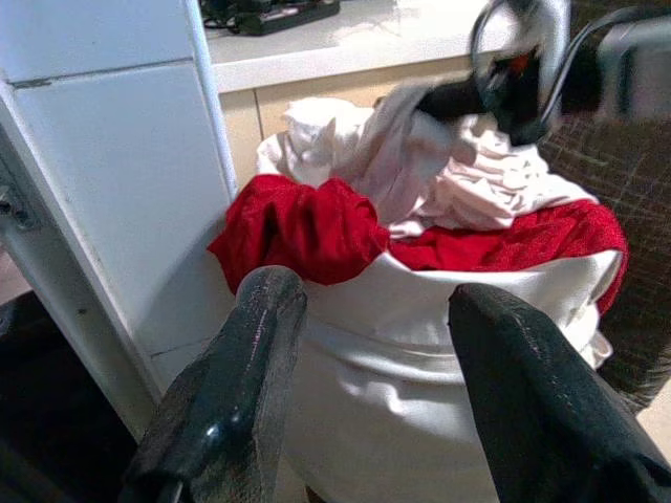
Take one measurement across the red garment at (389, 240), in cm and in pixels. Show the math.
Real size ≈ 34.7 cm
Edge pixels: (223, 231), (627, 254)
Apparent size = √((627 - 223)² + (254 - 231)²) = 405 px
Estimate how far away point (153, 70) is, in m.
0.304
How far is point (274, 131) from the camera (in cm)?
63.3
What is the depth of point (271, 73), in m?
0.579
